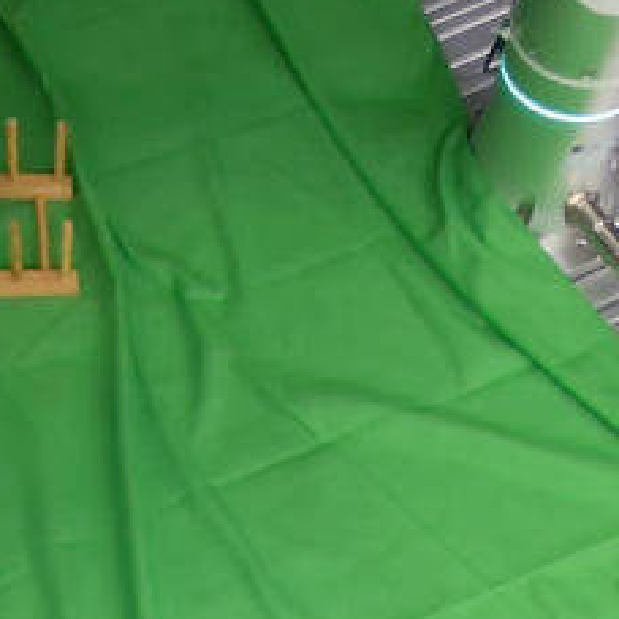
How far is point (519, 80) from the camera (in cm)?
107.5
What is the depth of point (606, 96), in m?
1.058
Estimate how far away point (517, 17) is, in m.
1.048
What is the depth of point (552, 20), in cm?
100.1
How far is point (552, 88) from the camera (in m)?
1.054
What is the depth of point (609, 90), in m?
1.052
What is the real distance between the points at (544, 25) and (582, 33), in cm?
3.3
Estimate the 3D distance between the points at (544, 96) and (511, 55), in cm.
4.6
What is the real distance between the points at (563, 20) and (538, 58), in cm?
5.0
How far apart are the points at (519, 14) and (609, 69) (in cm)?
8.7
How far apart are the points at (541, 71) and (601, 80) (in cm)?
4.9
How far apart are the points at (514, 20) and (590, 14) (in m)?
0.092
